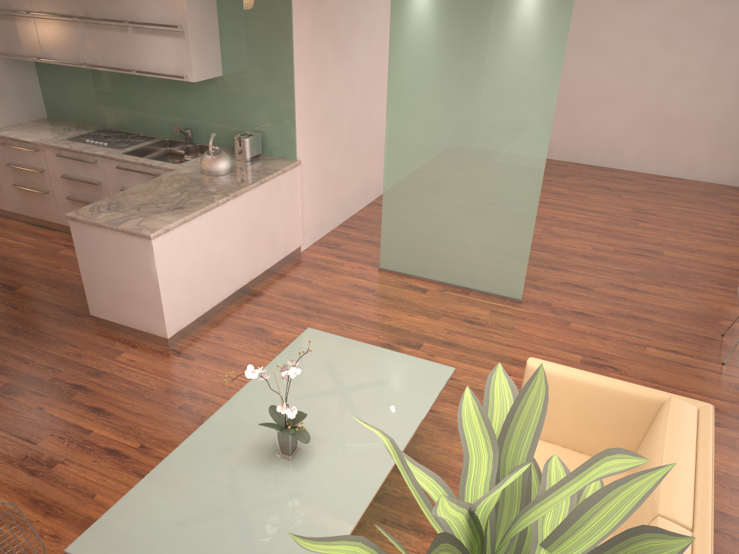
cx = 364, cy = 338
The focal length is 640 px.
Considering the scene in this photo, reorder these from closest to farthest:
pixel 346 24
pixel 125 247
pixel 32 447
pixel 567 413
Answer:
1. pixel 567 413
2. pixel 32 447
3. pixel 125 247
4. pixel 346 24

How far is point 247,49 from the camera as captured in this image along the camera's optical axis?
5327 millimetres

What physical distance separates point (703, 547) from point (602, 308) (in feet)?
11.1

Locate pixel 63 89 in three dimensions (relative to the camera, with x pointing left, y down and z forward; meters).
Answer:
(3.03, -2.51, 6.41)

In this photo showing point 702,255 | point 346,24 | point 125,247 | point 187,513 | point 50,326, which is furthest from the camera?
point 702,255

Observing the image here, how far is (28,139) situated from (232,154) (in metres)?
1.98

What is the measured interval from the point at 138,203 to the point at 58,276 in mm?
1466

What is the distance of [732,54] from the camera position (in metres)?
7.59

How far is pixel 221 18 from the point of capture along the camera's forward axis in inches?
208

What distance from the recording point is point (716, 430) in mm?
4008

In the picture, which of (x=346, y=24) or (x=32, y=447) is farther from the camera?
(x=346, y=24)

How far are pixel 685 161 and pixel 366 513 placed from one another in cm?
728

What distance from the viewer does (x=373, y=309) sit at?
17.1 ft

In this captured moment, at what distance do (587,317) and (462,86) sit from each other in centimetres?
207

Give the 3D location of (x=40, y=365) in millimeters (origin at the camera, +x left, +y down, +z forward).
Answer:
(2245, 184, 4411)

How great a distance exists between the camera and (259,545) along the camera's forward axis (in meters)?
2.46

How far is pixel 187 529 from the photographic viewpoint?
2.52 meters

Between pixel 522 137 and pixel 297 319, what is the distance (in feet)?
7.18

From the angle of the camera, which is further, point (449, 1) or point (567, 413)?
point (449, 1)

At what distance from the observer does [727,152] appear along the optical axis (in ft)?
26.5

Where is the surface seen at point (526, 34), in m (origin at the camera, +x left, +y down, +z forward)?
(-1.12, -2.10, 4.40)

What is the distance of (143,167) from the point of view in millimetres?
5500
